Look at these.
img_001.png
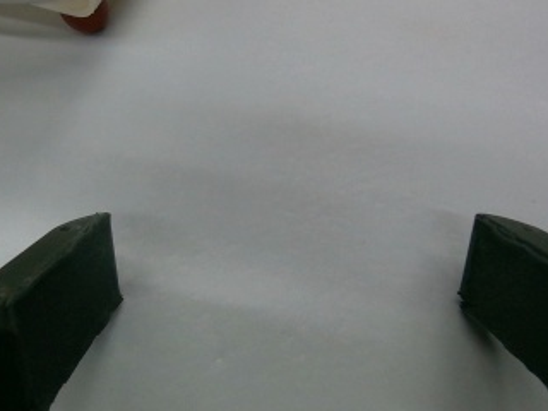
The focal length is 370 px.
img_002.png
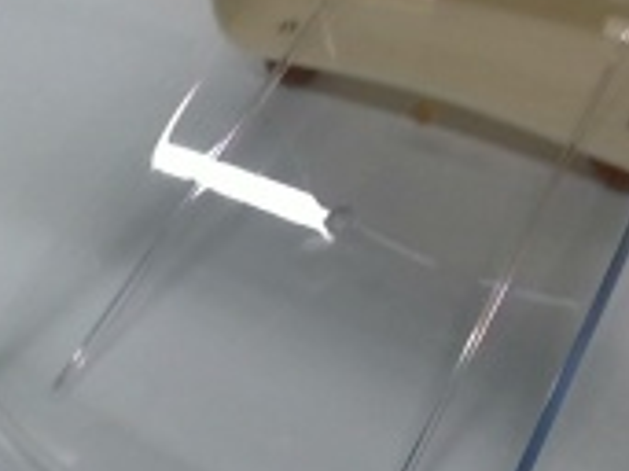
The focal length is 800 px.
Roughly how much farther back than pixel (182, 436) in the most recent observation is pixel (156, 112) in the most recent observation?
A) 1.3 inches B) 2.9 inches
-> B) 2.9 inches
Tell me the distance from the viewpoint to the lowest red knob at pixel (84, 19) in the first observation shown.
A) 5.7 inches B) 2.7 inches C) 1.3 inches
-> A) 5.7 inches
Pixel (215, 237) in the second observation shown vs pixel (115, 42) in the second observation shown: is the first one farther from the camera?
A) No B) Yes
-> A) No
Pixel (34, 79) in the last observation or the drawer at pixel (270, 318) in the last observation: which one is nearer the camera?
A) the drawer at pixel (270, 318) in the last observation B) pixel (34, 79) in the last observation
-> A) the drawer at pixel (270, 318) in the last observation
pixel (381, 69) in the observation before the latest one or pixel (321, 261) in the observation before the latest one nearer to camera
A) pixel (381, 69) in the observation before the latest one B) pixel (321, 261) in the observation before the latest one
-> B) pixel (321, 261) in the observation before the latest one
